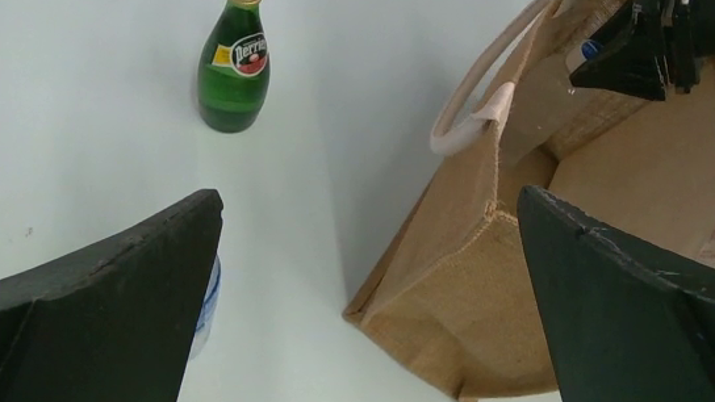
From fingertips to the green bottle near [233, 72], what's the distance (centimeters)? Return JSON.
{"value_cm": 34.0}
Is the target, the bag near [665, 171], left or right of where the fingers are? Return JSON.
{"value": "right"}
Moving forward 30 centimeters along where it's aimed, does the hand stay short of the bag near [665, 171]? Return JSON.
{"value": false}
